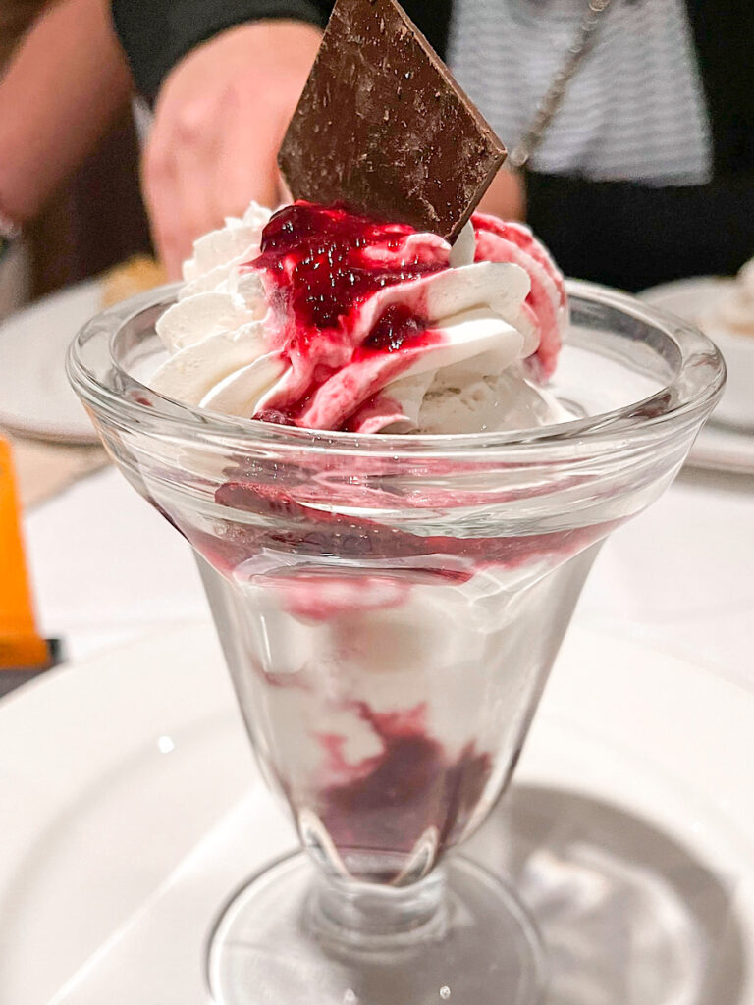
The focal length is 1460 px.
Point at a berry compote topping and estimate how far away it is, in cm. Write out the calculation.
Location: (337, 295)
Opposite edges: (289, 422), (371, 219)
Size in pixels = sqrt((371 - 289)**2 + (422 - 219)**2) = 219 px
Physical size ~ 3.4 cm
Distance = focal length * physical size / size in pixels = 1460 * 3.4 / 219 = 22.7 cm
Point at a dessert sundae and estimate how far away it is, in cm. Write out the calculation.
Location: (357, 573)
Opposite edges: (347, 211), (397, 879)
Size in pixels = sqrt((397 - 347)**2 + (879 - 211)**2) = 670 px
Physical size ~ 10.5 cm
Distance = focal length * physical size / size in pixels = 1460 * 10.5 / 670 = 22.9 cm
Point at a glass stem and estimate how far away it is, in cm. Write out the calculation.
Location: (377, 912)
Opposite edges: (306, 914), (445, 910)
Size in pixels = sqrt((445 - 306)**2 + (914 - 910)**2) = 139 px
Physical size ~ 2.7 cm
Distance = focal length * physical size / size in pixels = 1460 * 2.7 / 139 = 28.4 cm
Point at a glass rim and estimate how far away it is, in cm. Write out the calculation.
Location: (513, 446)
Opposite edges: (77, 390), (720, 395)
Size in pixels = sqrt((720 - 77)**2 + (395 - 390)**2) = 643 px
Physical size ~ 9.4 cm
Distance = focal length * physical size / size in pixels = 1460 * 9.4 / 643 = 21.3 cm
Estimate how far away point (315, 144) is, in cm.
25.6
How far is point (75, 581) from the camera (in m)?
0.38
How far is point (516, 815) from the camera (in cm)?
29.9
